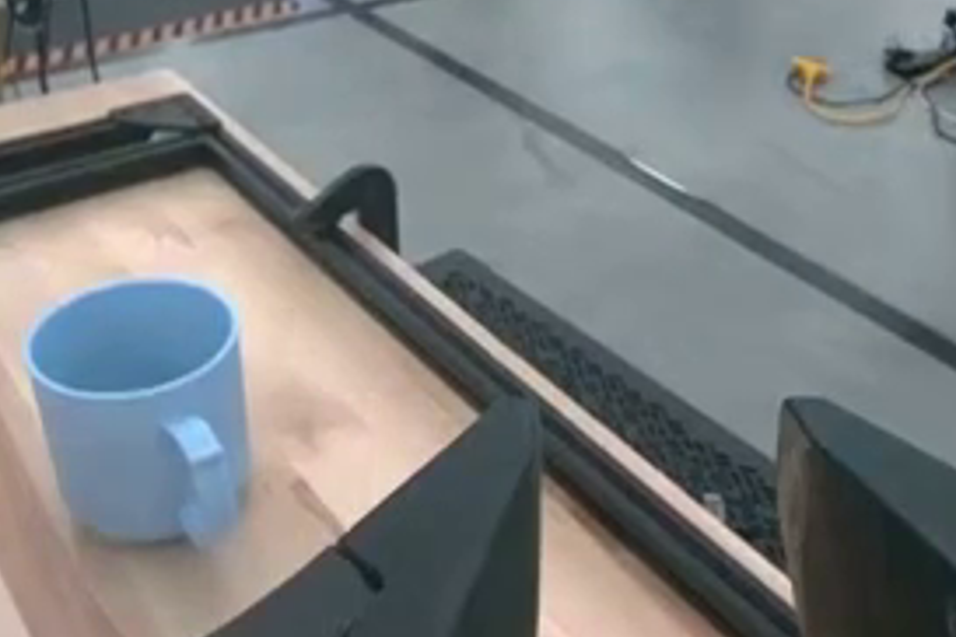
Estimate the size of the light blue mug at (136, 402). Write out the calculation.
True span: about 11.3 cm
Edges: (127, 281), (148, 539)
Span in the image = sqrt((148 - 127)^2 + (539 - 281)^2) = 259 px
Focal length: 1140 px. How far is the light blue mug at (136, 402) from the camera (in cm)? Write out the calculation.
Depth = focal length * true span / span in the image = 1140 * 11.3 / 259 = 49.7 cm
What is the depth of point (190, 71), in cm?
304.6
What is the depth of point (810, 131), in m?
2.833
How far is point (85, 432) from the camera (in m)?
0.449
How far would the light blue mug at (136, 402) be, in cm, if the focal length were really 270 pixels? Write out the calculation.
Depth = focal length * true span / span in the image = 270 * 11.3 / 259 = 11.8 cm
